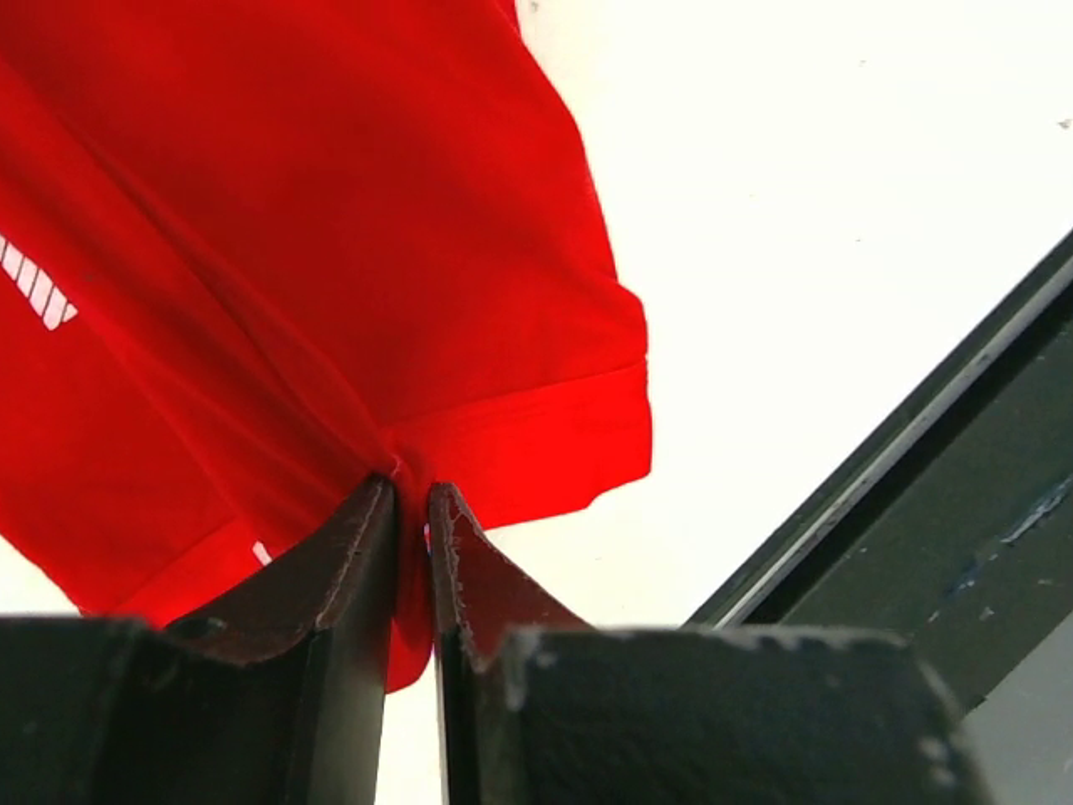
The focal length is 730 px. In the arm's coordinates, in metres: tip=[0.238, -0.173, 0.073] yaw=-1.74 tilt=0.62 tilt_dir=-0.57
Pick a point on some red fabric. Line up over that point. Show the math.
Red fabric: pixel (280, 175)
Going straight down, the gripper lands at: (376, 431)
Gap right in the image ≈ -0.020 m
Gap up in the image ≈ 0.062 m
Image right, in the arm's axes = (cos(yaw), sin(yaw)) = (cos(-1.74), sin(-1.74)) = (-0.168, -0.986)
Image up, in the arm's axes = (-sin(yaw), cos(yaw)) = (0.986, -0.168)
Move = gap right · image right + gap up · image up = -0.020 · (-0.168, -0.986) + 0.062 · (0.986, -0.168) = (0.064, 0.009) m
Goal = tip + move = (0.238, -0.173) + (0.064, 0.009) = (0.302, -0.164) m
Distance to move = √(0.064² + 0.009²) = 0.065 m
Lined up to begin with (within 0.02 m)? 0.065 ≥ 0.02, so no
